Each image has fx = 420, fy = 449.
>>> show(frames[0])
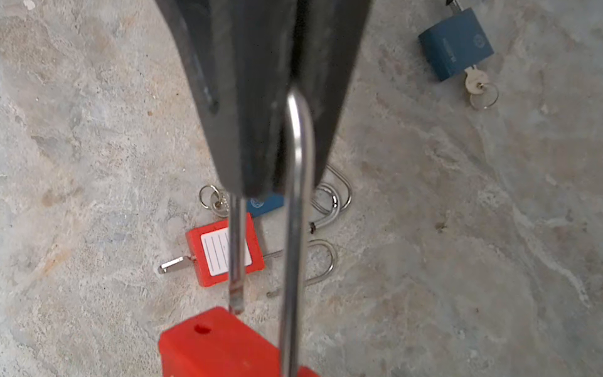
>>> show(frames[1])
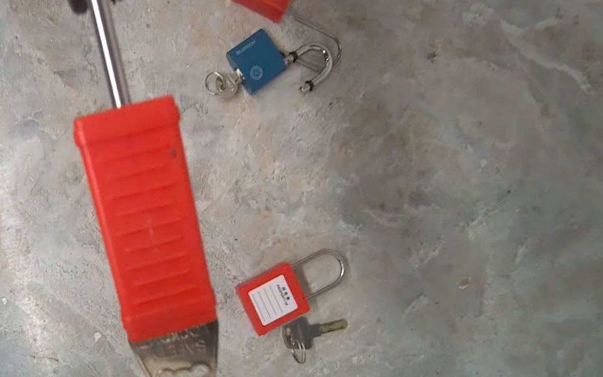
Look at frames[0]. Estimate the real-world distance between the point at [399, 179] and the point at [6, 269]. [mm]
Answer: about 303 mm
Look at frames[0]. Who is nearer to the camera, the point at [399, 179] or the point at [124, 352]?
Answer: the point at [124, 352]
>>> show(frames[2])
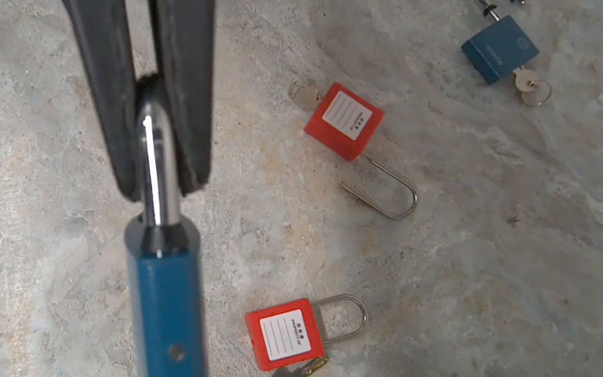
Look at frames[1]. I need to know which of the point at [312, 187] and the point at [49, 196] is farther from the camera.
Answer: the point at [312, 187]
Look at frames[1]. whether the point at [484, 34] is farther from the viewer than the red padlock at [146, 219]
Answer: yes
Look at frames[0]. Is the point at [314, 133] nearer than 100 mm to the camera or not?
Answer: yes
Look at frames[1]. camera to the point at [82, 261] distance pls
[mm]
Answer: about 313 mm
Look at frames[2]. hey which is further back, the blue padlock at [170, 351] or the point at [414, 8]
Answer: the point at [414, 8]
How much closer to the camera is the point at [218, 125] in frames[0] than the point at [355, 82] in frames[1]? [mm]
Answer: 318 mm
